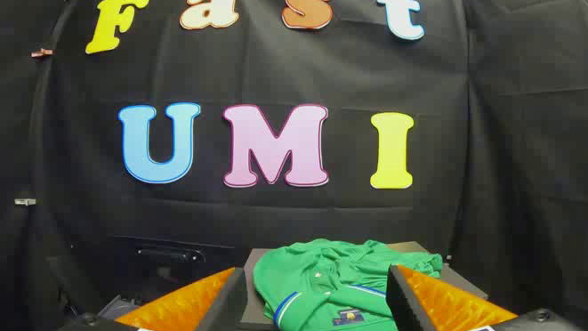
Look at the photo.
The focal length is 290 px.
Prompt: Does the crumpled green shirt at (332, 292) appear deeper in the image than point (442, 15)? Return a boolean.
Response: false

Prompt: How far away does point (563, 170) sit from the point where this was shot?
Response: The camera is 57.2 cm from point (563, 170).

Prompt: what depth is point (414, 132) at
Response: 97.3 cm, roughly.

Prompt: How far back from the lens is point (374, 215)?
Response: Point (374, 215) sits about 98.8 cm away.

